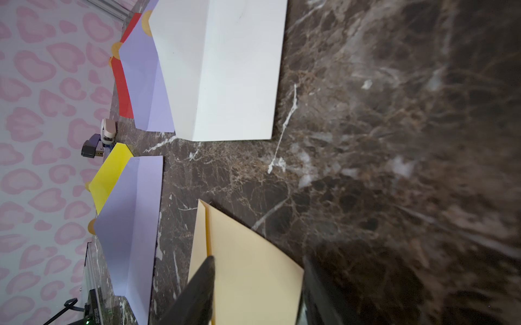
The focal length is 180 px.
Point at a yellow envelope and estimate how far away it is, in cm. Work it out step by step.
Position in the image: (105, 178)
Endpoints: (93, 199), (126, 145)
Span in pixels = sqrt((126 - 93)^2 + (199 - 145)^2) = 63 px
Real span: about 14.3 cm
Depth = focal length * real span / span in pixels = 180 * 14.3 / 63 = 40.9 cm
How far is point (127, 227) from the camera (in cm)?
30.9
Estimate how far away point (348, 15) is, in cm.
9.6
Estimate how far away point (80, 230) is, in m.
0.621
